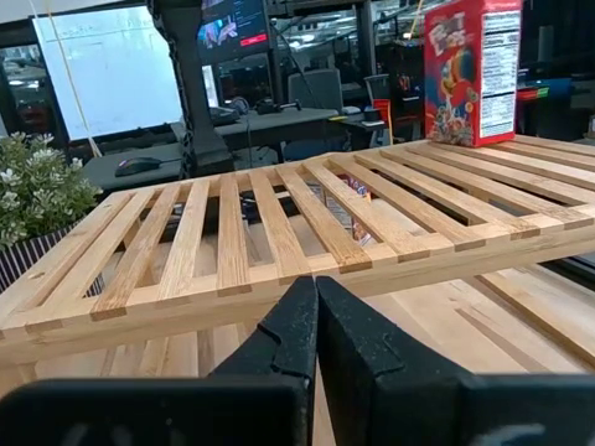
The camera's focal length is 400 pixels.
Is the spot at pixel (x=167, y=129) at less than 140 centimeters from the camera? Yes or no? no
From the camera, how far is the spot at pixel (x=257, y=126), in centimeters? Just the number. 112.5
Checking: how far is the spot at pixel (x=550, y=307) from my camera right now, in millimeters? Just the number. 400
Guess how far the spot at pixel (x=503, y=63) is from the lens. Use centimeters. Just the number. 33.4
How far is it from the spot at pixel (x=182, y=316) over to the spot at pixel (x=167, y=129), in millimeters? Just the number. 3308
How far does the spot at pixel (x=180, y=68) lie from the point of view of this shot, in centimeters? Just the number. 64.2
